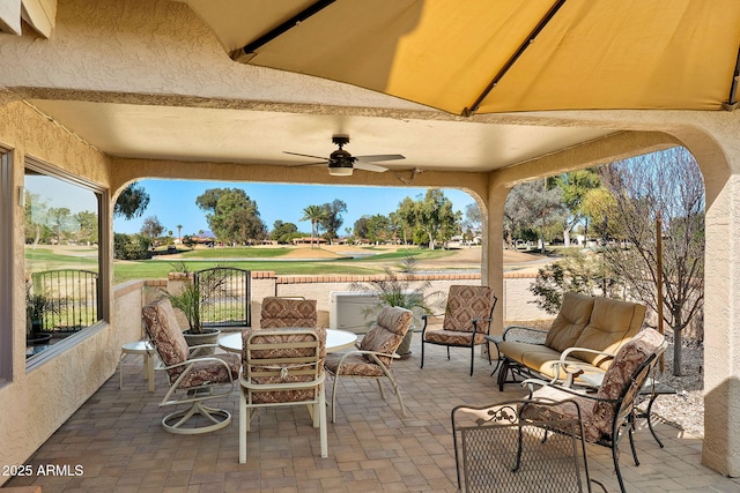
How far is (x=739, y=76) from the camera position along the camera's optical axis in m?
2.52

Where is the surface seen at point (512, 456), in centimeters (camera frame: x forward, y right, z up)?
(370, 107, -157)

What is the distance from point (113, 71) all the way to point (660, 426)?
201 inches

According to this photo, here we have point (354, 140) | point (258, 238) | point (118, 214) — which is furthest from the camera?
point (258, 238)

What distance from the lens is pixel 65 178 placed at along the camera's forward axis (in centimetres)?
481

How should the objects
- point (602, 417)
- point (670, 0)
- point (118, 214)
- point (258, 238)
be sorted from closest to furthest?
point (670, 0)
point (602, 417)
point (118, 214)
point (258, 238)

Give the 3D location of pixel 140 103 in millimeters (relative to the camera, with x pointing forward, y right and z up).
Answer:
(2908, -1348, 842)

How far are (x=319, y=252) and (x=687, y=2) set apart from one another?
60.8 ft

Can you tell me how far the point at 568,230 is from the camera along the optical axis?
61.3 feet

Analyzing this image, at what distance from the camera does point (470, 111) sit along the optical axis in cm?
269

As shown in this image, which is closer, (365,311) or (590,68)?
(590,68)

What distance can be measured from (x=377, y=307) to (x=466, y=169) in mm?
3077

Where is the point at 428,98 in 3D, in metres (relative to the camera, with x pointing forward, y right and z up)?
(2.48, 0.29, 0.74)

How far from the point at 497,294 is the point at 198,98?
5.62 m

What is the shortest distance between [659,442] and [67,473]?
4.53m

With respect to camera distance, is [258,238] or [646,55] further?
[258,238]

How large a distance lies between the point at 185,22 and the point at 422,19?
1542 mm

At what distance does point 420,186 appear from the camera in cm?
761

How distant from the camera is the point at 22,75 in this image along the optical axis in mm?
2596

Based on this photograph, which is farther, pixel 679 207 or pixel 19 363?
pixel 679 207

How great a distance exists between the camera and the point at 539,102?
2.60 meters

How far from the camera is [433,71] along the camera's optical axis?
2.23m

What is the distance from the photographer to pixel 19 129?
3.65 m
